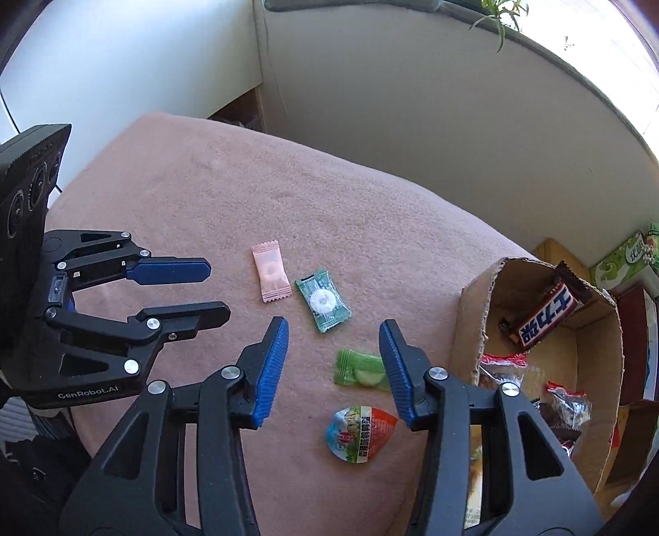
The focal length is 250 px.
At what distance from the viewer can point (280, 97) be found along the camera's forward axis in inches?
24.63

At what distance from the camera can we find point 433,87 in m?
0.421

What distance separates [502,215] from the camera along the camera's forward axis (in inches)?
23.05

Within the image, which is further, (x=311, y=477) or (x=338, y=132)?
(x=338, y=132)

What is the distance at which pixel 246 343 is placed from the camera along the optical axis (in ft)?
0.548

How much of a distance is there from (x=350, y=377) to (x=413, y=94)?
0.568 m

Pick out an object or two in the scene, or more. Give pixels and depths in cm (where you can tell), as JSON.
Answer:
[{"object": "cardboard box", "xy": [477, 313], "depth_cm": 12.7}, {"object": "round jelly cup", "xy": [360, 431], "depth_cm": 12.6}, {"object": "light green candy", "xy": [360, 367], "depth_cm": 15.6}, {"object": "pink candy packet", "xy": [271, 271], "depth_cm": 19.0}, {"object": "plant", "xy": [501, 31]}, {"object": "dark green mint packet", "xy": [323, 299], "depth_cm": 17.8}]

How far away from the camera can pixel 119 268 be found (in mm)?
121

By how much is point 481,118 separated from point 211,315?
0.594 m

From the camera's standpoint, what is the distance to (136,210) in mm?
222

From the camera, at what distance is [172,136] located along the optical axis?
0.940 ft

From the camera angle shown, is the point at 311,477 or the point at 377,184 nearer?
the point at 311,477

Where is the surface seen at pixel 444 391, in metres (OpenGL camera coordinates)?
(0.035, -0.041, -0.066)

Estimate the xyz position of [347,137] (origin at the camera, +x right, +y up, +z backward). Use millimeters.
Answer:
(44, 345, -656)

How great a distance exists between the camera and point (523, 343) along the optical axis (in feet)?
0.468

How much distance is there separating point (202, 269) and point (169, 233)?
0.308 ft

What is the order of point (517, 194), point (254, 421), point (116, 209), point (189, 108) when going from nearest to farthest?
point (254, 421) < point (116, 209) < point (189, 108) < point (517, 194)

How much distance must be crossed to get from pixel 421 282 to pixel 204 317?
0.155m
